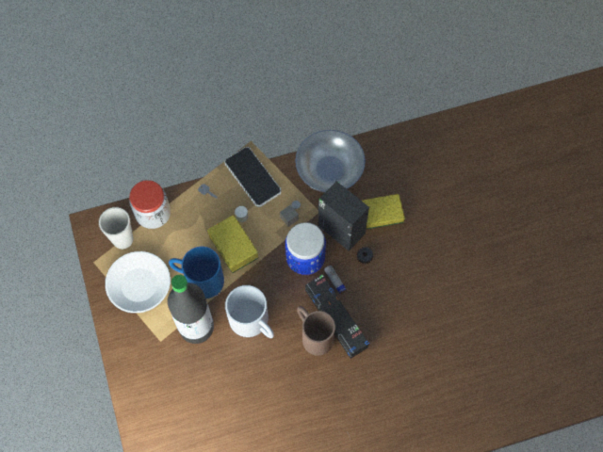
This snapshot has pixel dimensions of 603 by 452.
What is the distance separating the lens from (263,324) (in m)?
1.987

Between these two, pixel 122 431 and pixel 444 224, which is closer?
pixel 122 431

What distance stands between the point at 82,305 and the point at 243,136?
2.515 ft

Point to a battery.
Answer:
(334,280)

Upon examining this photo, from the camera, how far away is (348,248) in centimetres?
212.1

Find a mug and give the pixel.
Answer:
[317, 330]

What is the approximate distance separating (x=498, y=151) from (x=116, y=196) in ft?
4.546

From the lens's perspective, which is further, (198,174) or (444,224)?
(198,174)

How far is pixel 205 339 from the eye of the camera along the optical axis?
2049 mm

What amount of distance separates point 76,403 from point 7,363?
25.6 cm

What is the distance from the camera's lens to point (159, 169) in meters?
3.147

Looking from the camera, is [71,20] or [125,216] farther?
[71,20]

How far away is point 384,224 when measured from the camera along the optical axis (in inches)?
84.53

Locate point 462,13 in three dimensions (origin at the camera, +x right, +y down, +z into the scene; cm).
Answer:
(56.7, -75.0, 337.0)

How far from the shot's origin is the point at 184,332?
1.987 m

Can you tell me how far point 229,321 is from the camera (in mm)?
2036

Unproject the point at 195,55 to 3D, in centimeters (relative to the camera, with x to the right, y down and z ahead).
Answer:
(-36.8, -59.3, 331.2)

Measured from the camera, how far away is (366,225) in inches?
83.96

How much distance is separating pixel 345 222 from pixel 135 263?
0.481 m
